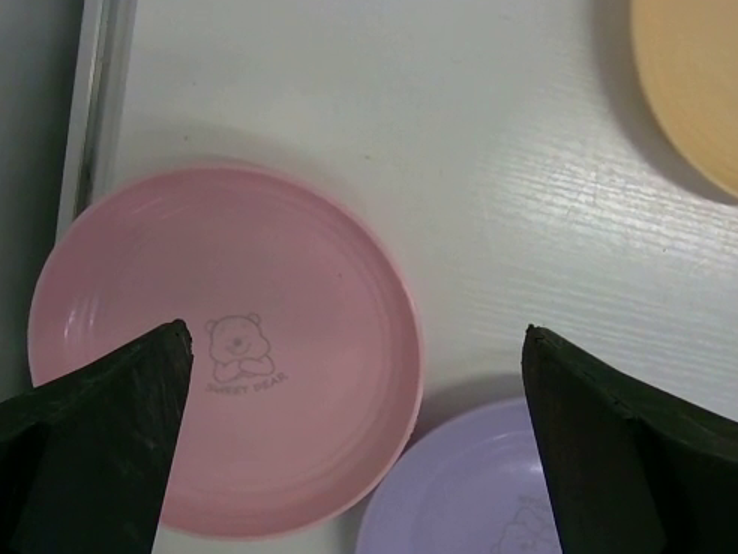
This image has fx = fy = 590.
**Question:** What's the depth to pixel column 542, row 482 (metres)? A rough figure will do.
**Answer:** About 0.32 m from the camera.

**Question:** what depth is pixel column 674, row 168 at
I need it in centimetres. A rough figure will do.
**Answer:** Roughly 29 cm.

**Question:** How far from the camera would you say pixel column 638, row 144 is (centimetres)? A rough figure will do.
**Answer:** 29 cm, roughly.

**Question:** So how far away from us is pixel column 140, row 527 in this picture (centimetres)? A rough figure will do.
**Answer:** The camera is 12 cm from pixel column 140, row 527.

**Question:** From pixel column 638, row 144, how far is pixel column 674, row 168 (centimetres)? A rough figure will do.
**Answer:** Looks like 2 cm.

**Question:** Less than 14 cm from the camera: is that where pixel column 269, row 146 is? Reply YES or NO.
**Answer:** NO

